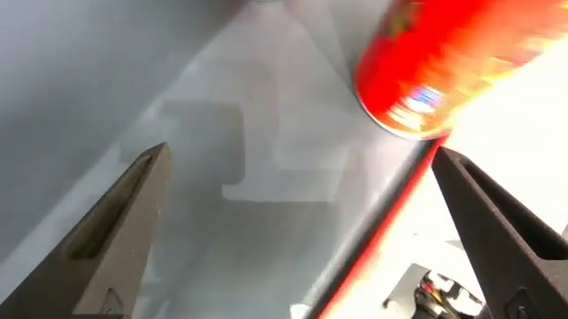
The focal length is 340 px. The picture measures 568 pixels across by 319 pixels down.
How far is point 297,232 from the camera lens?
17.9cm

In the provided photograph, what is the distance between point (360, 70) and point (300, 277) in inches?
4.68

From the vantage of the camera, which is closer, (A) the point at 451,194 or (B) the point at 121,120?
(A) the point at 451,194

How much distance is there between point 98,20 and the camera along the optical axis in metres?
0.22

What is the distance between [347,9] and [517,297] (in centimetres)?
19.2

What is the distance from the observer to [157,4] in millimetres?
222

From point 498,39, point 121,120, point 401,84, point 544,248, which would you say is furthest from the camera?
point 121,120

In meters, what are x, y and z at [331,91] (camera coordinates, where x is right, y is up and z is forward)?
(0.028, 0.040, 0.205)

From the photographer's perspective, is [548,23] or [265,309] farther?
[265,309]

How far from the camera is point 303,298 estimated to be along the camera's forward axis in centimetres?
16.9

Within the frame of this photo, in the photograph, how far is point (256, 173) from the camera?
189 mm

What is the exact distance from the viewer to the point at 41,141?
0.19 meters

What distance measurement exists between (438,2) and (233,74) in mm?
122

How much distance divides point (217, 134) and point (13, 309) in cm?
14.0

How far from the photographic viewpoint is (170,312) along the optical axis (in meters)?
0.17

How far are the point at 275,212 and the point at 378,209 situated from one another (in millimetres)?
56

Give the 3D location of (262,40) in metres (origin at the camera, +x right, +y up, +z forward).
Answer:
(-0.014, 0.074, 0.215)

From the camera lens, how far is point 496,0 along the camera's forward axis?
104 mm

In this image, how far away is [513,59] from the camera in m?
0.12

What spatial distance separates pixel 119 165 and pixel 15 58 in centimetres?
10.0

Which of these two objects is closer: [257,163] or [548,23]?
[548,23]

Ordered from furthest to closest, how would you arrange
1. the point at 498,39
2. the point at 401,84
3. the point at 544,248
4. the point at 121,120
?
the point at 121,120 > the point at 401,84 > the point at 498,39 > the point at 544,248

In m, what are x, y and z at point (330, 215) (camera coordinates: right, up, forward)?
(0.025, -0.030, 0.182)
